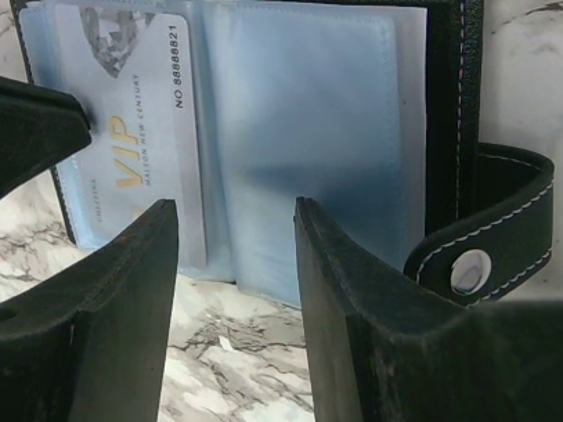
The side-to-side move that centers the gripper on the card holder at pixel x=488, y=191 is 2.4 in to the right.
